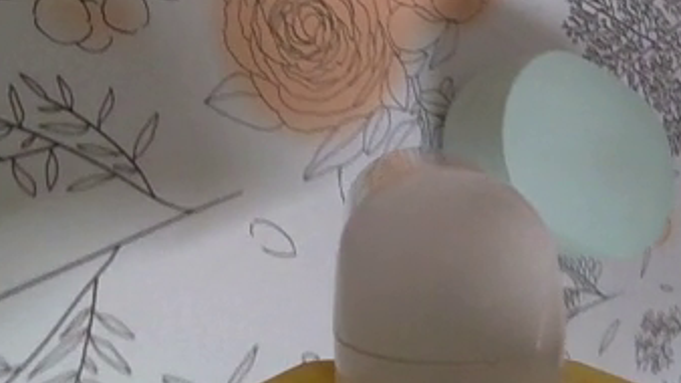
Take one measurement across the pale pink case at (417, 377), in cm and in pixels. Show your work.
Actual size ≈ 2.0 cm
Endpoints: (337, 377), (563, 377)
Size in the image = 563 - 337 = 226 px
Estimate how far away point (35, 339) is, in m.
0.124
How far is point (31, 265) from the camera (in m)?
0.124
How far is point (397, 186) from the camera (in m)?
0.072
